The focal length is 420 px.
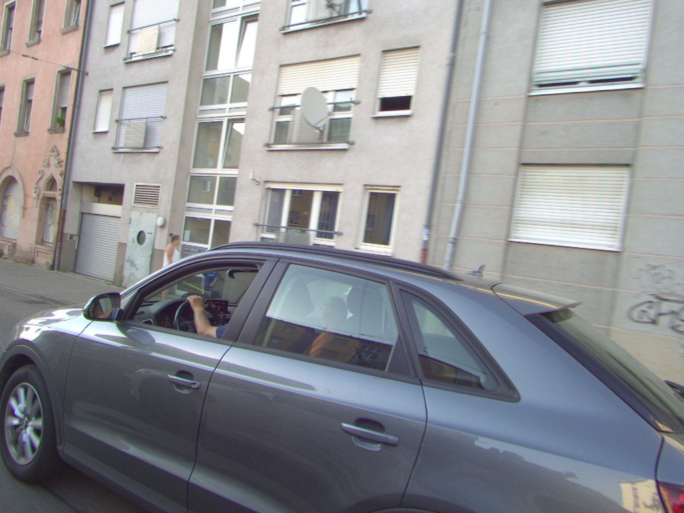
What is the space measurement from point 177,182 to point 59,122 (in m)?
7.03

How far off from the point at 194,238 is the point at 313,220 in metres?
4.92

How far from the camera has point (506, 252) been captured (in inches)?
296

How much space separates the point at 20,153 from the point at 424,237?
17.1 metres

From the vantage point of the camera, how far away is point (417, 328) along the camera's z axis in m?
2.43

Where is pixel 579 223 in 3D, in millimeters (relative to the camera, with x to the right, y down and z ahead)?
(3881, -517, 7101)

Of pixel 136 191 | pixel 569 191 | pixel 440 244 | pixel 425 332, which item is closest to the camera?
pixel 425 332

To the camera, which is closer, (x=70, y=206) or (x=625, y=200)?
(x=625, y=200)

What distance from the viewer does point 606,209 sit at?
6961mm

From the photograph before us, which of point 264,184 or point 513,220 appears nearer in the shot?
point 513,220

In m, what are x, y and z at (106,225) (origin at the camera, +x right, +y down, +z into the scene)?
(-7.83, -0.99, 13.74)

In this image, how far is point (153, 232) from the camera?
11.9 metres

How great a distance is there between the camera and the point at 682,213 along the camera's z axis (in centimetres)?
638

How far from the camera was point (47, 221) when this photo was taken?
1543 centimetres

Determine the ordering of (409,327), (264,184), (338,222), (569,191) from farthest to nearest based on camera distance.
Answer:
1. (264,184)
2. (338,222)
3. (569,191)
4. (409,327)

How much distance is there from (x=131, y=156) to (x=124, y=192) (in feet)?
11.4

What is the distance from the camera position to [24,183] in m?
16.1

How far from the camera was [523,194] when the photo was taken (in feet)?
24.7

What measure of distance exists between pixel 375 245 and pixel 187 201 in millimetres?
6200

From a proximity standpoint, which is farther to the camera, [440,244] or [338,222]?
[338,222]

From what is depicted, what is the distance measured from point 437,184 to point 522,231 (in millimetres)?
1689

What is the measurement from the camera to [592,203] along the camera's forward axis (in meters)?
7.03

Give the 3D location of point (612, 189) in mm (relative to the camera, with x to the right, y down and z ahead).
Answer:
(4285, -1025, 6922)
